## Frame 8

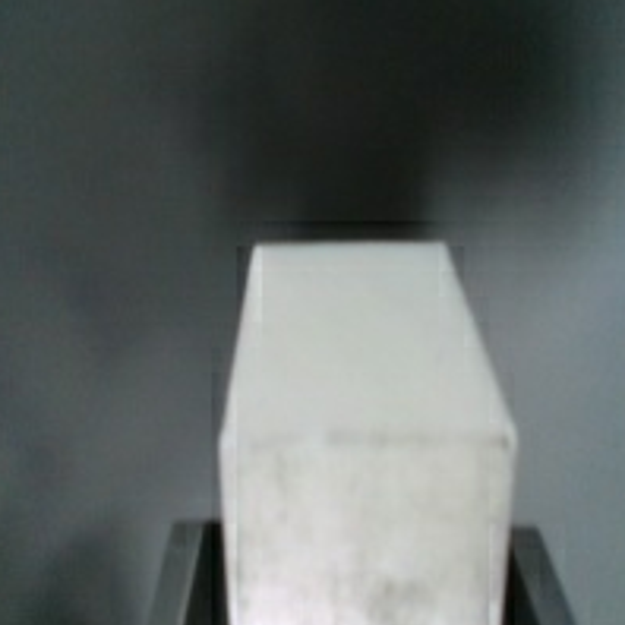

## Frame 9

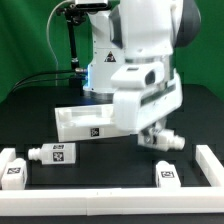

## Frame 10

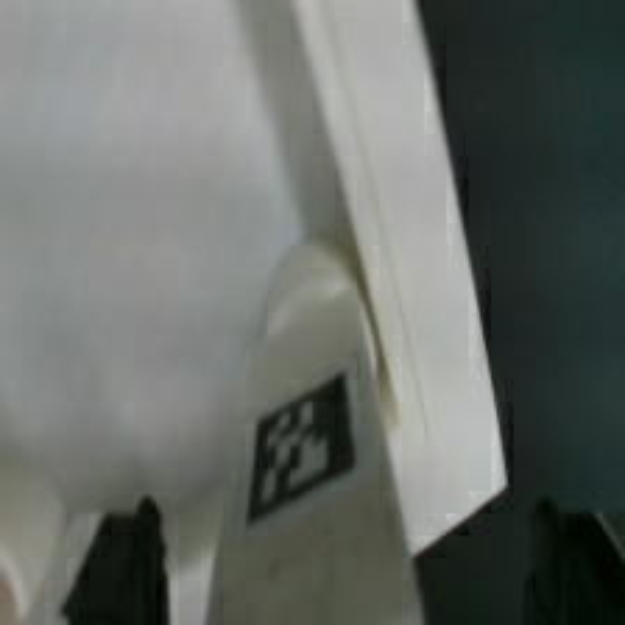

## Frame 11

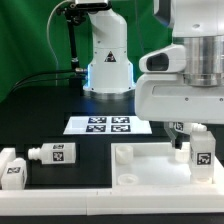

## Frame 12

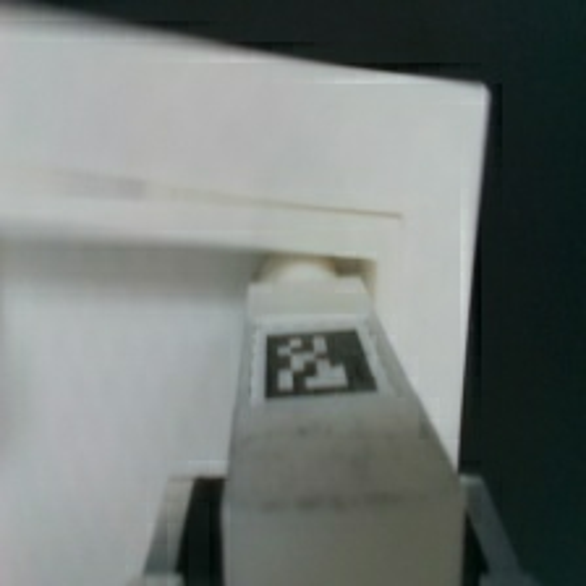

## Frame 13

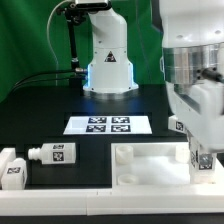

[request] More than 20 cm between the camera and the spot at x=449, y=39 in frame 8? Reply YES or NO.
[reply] NO
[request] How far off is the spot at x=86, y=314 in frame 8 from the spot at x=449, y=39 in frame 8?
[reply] 7.8 cm
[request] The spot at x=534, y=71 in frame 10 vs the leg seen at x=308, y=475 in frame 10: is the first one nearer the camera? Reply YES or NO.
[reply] NO
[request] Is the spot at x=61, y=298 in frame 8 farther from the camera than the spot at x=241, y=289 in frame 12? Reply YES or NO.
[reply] NO
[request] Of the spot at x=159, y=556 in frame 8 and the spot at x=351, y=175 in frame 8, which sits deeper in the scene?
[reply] The spot at x=159, y=556 in frame 8
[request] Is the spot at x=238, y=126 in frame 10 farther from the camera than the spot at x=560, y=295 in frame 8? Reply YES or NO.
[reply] YES
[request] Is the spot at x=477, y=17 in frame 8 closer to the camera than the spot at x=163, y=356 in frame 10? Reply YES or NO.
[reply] YES
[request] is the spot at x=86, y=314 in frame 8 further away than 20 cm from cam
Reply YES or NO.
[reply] NO
